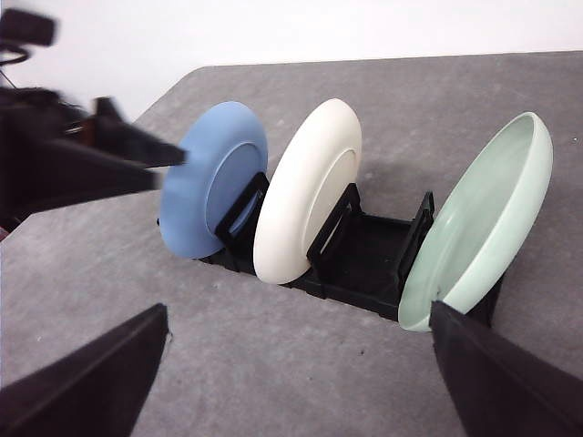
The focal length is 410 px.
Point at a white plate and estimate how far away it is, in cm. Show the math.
Position in the image: (321, 159)
Endpoints: (260, 278), (350, 108)
Size in the image = √((350 − 260)² + (278 − 108)²) = 192 px
Actual size ≈ 18.2 cm
Distance = focal length × actual size / size in the image = 410 × 18.2 / 192 = 38.9 cm
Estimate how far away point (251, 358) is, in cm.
43.9
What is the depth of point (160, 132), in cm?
89.1
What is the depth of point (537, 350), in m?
0.350
